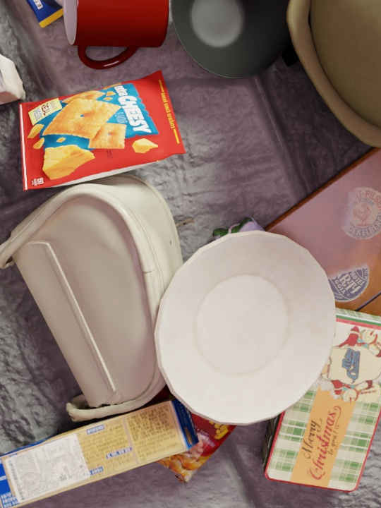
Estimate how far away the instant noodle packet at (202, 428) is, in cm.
71.2
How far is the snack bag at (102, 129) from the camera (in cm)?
61.1
